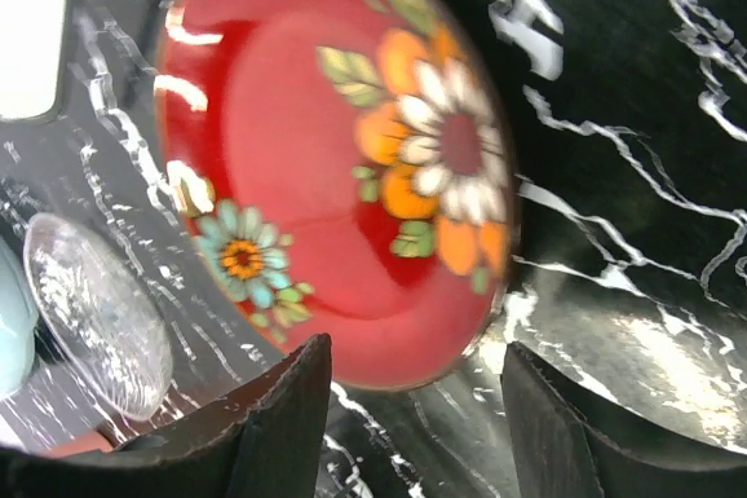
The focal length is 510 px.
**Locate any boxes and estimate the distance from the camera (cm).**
not in the image

**How far apart sideways are the gripper tips and the dish seen at x=336, y=164, and in what direction? (in cm)**
2.7 centimeters to the left

